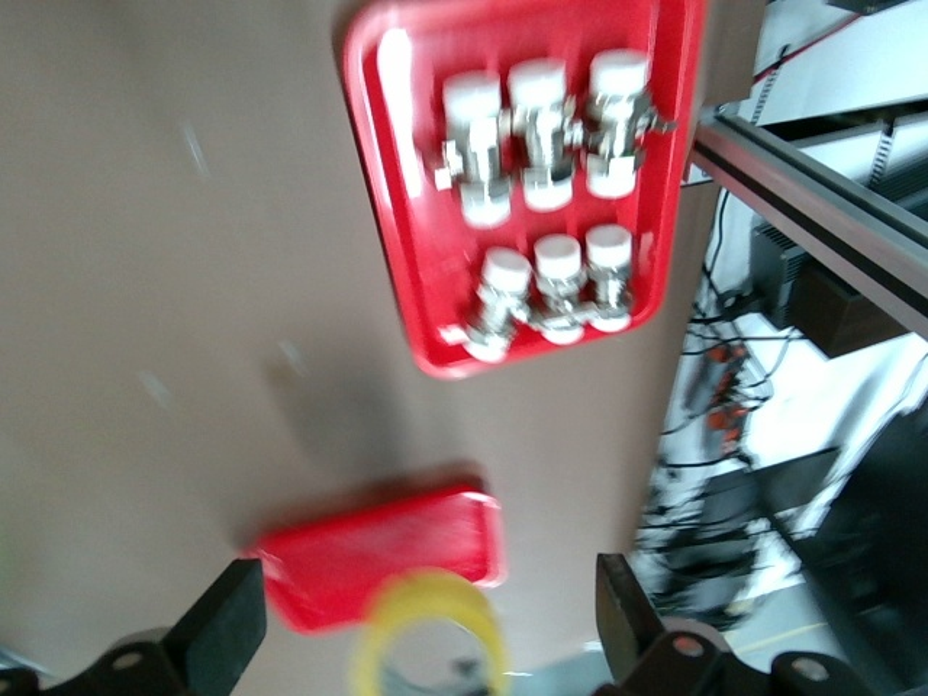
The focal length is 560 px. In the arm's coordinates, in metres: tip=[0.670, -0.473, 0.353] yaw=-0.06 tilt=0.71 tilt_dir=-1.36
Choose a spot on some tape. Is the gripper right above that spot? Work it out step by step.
Tape: pixel (424, 605)
Going straight down, the gripper lands at: (341, 112)
Offset right in the picture ≈ -0.004 m
Offset up in the picture ≈ -0.193 m
Picture right, in the arm's axes = (cos(yaw), sin(yaw)) = (cos(-0.06), sin(-0.06)) = (0.998, -0.060)
Picture up, in the arm's axes = (-sin(yaw), cos(yaw)) = (0.060, 0.998)
Move = offset right × picture right + offset up × picture up = -0.004 × (0.998, -0.060) + (-0.193) × (0.060, 0.998) = (-0.016, -0.192) m
Target = tip + move = (0.670, -0.473) + (-0.016, -0.192) = (0.654, -0.665) m
Length of the move = √((-0.016)² + (-0.192)²) = 0.193 m
Lined up (within 0.02 m)? 0.193 ≥ 0.02, so no
